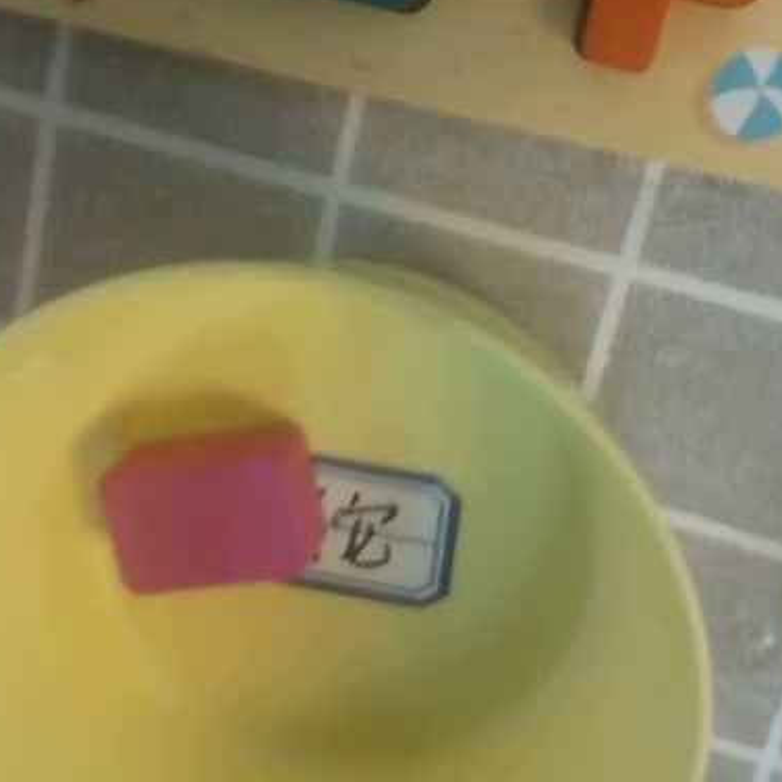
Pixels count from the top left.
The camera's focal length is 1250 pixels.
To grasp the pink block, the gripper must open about 1.4 in.
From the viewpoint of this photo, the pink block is 8.1 in away.
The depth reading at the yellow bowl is 8.1 in.
